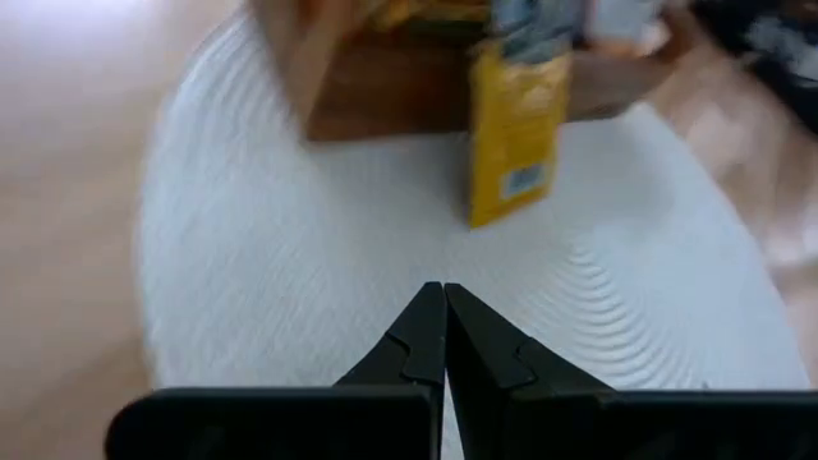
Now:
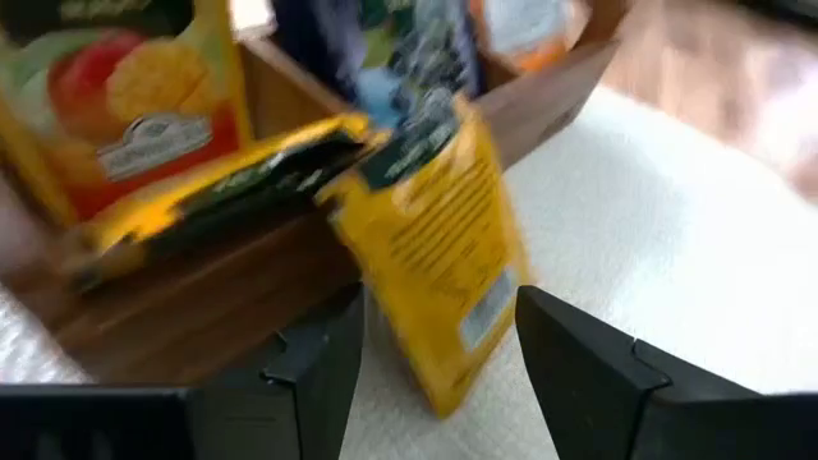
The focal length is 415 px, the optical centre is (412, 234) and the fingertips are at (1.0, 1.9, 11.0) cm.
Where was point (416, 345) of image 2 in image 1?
[478, 173]
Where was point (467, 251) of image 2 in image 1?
[530, 132]
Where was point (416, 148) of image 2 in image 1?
[533, 51]
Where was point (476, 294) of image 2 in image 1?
[519, 164]
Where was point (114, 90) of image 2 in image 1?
out of view
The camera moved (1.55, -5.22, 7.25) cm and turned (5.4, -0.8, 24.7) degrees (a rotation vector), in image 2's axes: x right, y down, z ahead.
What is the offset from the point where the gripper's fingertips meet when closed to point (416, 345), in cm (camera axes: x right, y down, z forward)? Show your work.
Match in image 1: (478, 173)
Lens distortion: small
Corrected for the turn = (478, 173) rotated by (-5.4, 0.8, -24.7) degrees = (460, 188)
Shift in y = 188 - 345 = -157 px
Pixels from centre = 188 - 234 = -46 px
Depth = (focal length × move down - pixels from centre × move ahead) / shift = (415 × (-5.22) - (-46) × 7.25) / (-157) = (-2166.3 - (-333.5)) / (-157) = -1832.8 / (-157) = 11.7 cm
Right of the camera = (x - centre x) × depth / focal length = (416 - 412) × 11.7 / 415 = 0.1 cm
Down from the camera = (y - centre y) × depth / focal length = (345 - 234) × 11.7 / 415 = 3.1 cm
From the fingertips = (right, down, depth) - fingertips = (0.1, 3.1, 11.7) - (1.0, 1.9, 11.0) = (-0.9, 1.2, 0.7) cm
Between the fingers? maybe
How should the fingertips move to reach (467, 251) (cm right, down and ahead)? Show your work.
Match in image 1: (530, 132)
Lens distortion: small
Corrected for the turn = (530, 132) rotated by (-5.4, 0.8, -24.7) degrees = (489, 131)
Shift in y = 131 - 251 = -120 px
Pixels from centre = 131 - 234 = -103 px
Depth = (focal length × move down - pixels from centre × move ahead) / shift = (415 × (-5.22) - (-103) × 7.25) / (-120) = (-2166.3 - (-746.75)) / (-120) = -1419.55 / (-120) = 11.8 cm
Right of the camera = (x - centre x) × depth / focal length = (467 - 412) × 11.8 / 415 = 1.6 cm
Down from the camera = (y - centre y) × depth / focal length = (251 - 234) × 11.8 / 415 = 0.5 cm
From the fingertips = (right, down, depth) - fingertips = (1.6, 0.5, 11.8) - (1.0, 1.9, 11.0) = (0.6, -1.4, 0.8) cm
Between the fingers? maybe
